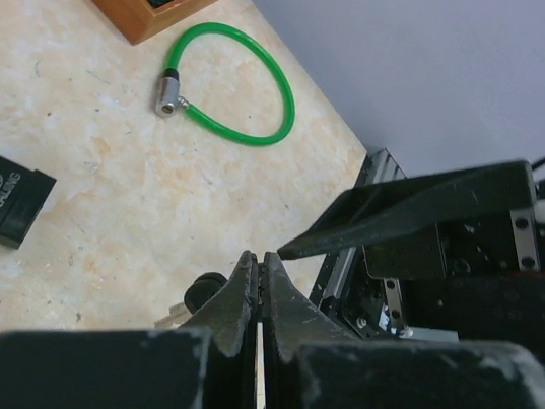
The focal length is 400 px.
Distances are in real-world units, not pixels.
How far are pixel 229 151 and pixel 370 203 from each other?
0.278 metres

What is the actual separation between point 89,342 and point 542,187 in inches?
11.26

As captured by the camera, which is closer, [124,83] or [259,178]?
[124,83]

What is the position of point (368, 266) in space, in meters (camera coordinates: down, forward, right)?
(0.040, 0.257, 0.062)

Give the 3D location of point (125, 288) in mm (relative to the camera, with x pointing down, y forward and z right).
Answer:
(69, 320, -121)

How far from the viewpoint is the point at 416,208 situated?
197 mm

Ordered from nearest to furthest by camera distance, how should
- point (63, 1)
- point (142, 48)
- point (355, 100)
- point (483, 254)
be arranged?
point (483, 254)
point (63, 1)
point (142, 48)
point (355, 100)

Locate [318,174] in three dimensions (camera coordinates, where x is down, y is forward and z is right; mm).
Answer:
(-45, 592, 67)

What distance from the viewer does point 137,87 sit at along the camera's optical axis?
41.2 centimetres

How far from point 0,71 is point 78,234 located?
0.150 meters

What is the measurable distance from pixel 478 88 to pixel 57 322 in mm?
685

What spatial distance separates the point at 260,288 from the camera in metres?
0.109

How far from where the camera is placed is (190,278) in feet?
1.206

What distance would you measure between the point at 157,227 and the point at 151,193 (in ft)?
0.114

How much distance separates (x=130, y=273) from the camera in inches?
12.95

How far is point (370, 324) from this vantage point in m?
0.518

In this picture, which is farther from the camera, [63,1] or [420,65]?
[420,65]

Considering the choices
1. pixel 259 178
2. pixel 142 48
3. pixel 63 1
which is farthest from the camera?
pixel 259 178

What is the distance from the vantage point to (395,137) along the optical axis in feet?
2.506

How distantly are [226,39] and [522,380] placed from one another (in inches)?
23.26

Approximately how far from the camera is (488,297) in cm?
21.3

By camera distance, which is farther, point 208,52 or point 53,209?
point 208,52

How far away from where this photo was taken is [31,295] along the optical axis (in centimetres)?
27.0
